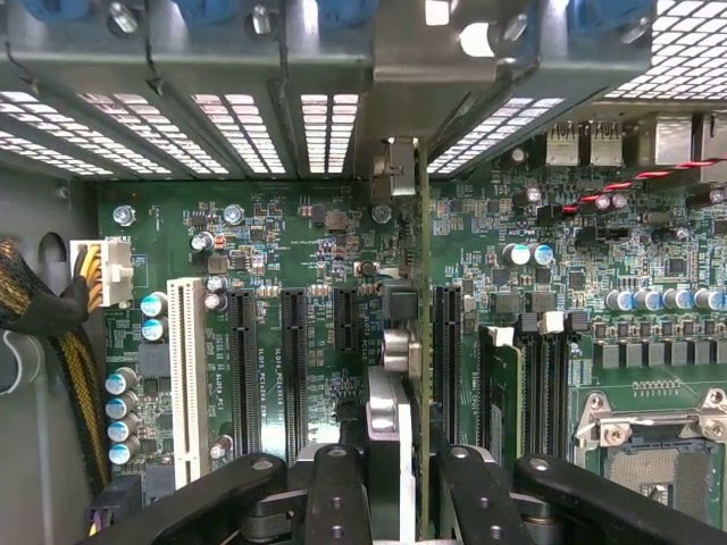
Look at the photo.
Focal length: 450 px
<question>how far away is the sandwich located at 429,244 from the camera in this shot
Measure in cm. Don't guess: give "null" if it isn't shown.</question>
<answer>null</answer>
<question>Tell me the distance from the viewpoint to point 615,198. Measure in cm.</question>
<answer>17.7</answer>
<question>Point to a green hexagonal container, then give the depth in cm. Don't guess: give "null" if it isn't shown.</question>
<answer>null</answer>
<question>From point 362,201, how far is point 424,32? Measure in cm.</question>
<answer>11.0</answer>
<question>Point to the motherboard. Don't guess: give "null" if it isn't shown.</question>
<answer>307,239</answer>
